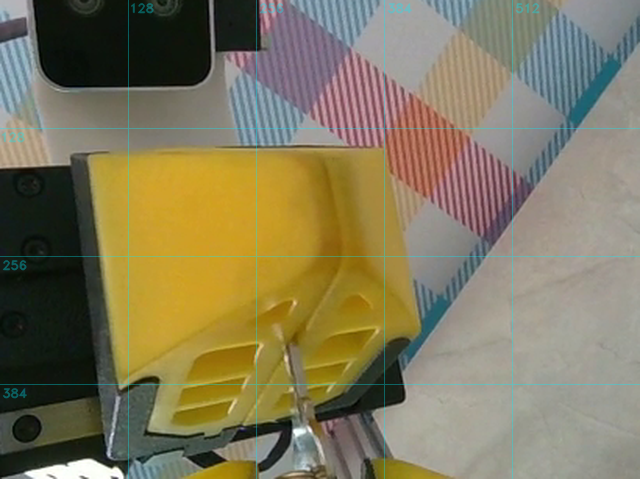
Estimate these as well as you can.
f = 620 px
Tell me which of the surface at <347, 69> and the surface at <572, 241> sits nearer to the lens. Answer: surface at <572, 241>
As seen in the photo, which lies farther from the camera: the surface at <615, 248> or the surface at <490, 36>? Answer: surface at <490, 36>
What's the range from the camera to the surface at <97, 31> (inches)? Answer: 5.8
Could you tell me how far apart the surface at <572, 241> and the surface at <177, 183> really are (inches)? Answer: 22.3
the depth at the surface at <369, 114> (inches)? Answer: 27.9
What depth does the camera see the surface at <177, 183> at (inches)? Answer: 3.1
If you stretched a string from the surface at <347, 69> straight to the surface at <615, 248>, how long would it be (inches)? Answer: 13.4
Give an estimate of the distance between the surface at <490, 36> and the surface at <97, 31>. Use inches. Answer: 25.5
